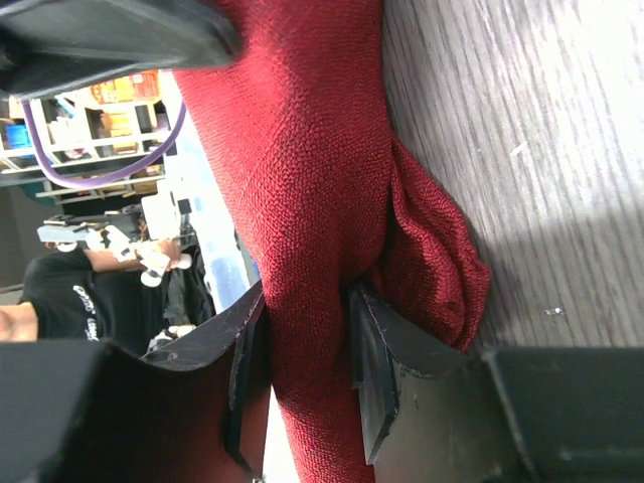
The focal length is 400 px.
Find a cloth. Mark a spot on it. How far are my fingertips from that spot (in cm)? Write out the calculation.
Where the fingertips would meet: pixel (316, 288), depth ≈ 14.9 cm
Cloth: pixel (332, 203), depth ≈ 10.2 cm
Forward = object depth - fingertip depth = 10.2 - 14.9 = -4.7 cm
Right of the fingertips ≈ 0.5 cm
Down from the fingertips ≈ -2.8 cm
Total distance = √(forward² + right² + down²) = √((-4.7)² + 0.5² + (-2.8)²) = 5.5 cm
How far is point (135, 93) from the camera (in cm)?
69.4
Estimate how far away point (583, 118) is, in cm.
6.7
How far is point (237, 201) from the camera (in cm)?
10.6
